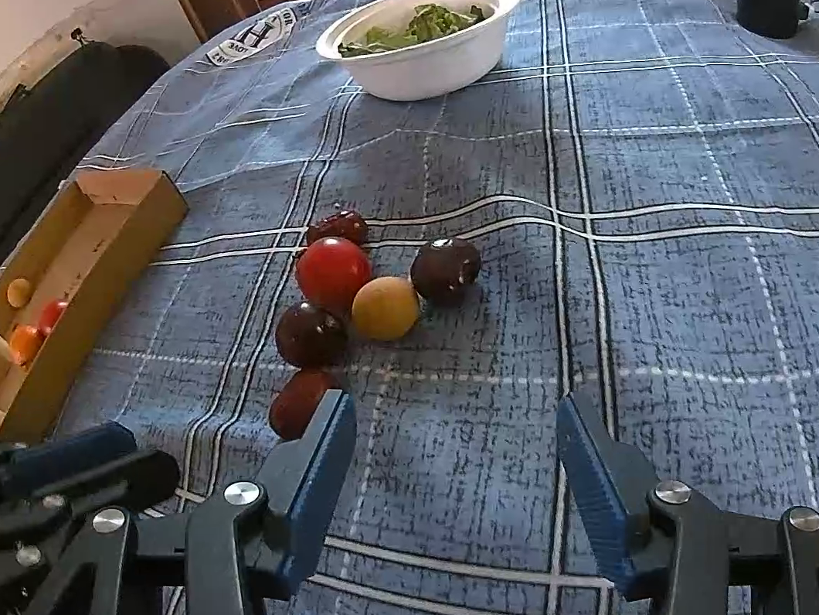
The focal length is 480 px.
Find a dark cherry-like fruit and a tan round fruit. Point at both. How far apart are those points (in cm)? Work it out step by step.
Dark cherry-like fruit: at (447, 264), depth ≈ 19.3 cm
Tan round fruit: at (387, 305), depth ≈ 18.6 cm
Gap in the image plane ≈ 2.9 cm
Depth gap = 19.3 - 18.6 = 0.7 cm
Distance = √(gap in the image plane² + depth gap²) = √(2.9² + 0.7²) = 3.0 cm
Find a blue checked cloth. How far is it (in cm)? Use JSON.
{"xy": [773, 250], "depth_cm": 17.2}
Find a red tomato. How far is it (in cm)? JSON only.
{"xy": [335, 267], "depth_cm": 20.0}
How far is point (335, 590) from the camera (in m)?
0.133
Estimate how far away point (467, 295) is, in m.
0.199
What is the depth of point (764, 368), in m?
0.144
